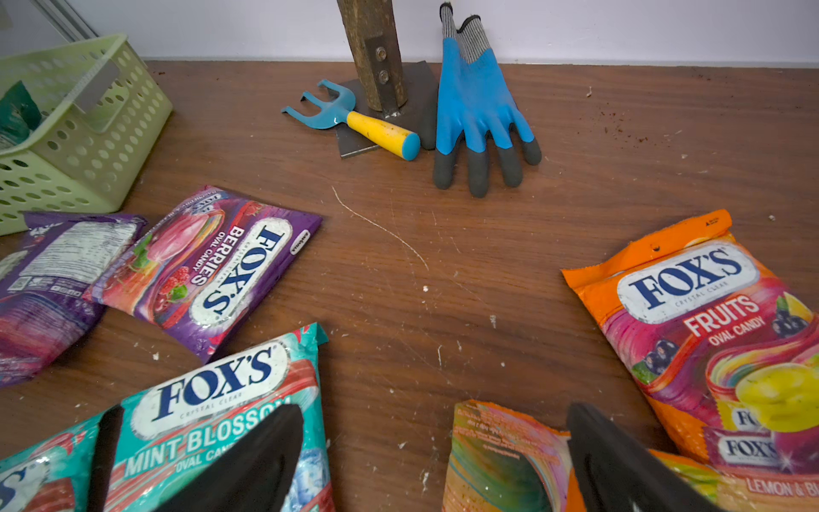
Tell me the sideways offset of the pale green basket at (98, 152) relative to the end effector.
Left 14.0 inches
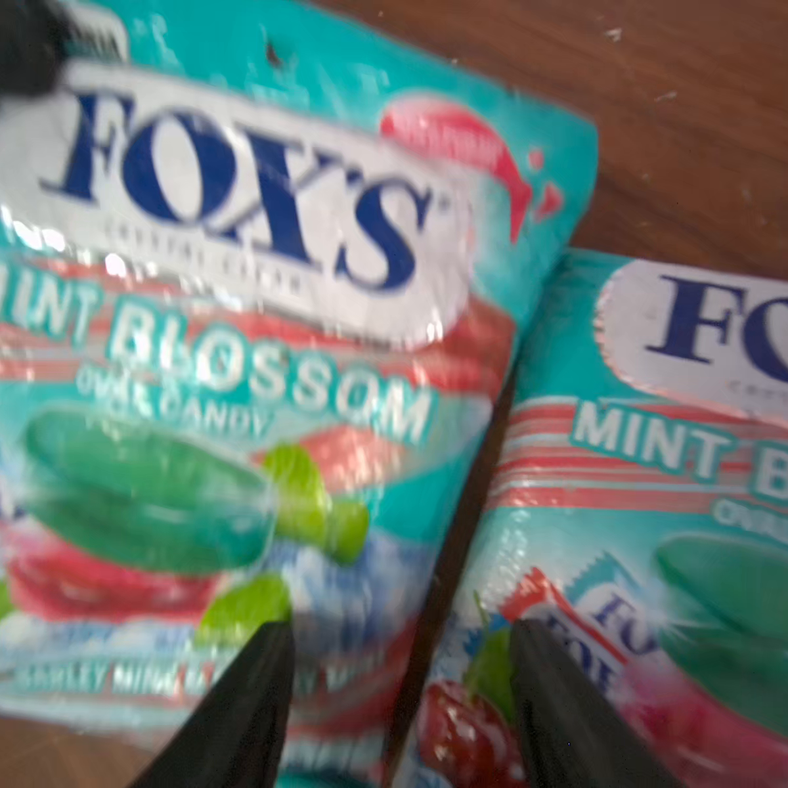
Tell me the sideways offset of the bag at (215, 264) relative to the end effector.
Left 1.4 inches
